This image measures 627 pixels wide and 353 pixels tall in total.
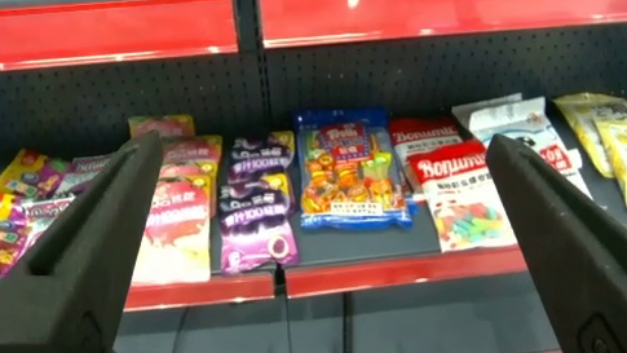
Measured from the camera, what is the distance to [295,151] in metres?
0.718

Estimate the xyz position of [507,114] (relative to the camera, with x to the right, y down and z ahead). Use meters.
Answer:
(0.325, -0.104, 0.713)

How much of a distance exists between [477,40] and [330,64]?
0.807ft

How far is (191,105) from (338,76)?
25.6 centimetres

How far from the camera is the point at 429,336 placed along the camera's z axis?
95.3 centimetres

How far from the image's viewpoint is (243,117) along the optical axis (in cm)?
75.3

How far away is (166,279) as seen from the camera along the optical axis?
580mm

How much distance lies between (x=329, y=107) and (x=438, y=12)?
467mm

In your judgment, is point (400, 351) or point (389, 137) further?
point (400, 351)

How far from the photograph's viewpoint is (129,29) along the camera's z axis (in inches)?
11.10

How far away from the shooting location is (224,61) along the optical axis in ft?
2.177

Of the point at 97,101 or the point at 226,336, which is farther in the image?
the point at 226,336

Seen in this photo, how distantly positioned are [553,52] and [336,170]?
439 millimetres

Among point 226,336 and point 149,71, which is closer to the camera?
point 149,71

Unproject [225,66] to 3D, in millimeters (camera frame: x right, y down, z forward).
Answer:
(-140, -177, 672)

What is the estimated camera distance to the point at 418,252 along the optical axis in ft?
2.010

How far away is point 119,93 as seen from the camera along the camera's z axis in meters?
0.686

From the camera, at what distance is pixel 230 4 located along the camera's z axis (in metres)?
0.282

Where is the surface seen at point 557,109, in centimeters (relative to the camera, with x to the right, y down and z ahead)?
(46.6, -12.8, 81.5)

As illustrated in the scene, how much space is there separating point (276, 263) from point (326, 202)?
11.5 cm
